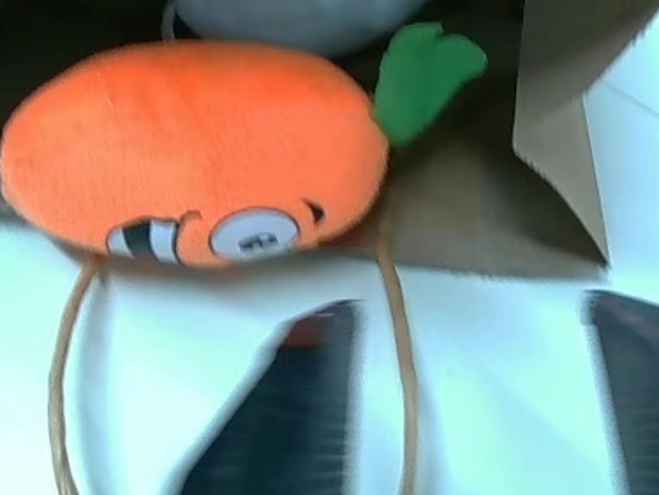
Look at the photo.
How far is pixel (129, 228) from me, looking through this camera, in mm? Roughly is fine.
161 millimeters.
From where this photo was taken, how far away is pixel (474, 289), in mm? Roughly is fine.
188 millimeters.
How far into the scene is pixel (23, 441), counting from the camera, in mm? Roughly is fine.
166 millimeters.
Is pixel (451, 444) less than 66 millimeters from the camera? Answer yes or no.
No.
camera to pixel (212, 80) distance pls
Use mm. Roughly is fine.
161 millimeters.
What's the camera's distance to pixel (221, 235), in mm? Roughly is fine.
162 millimeters.
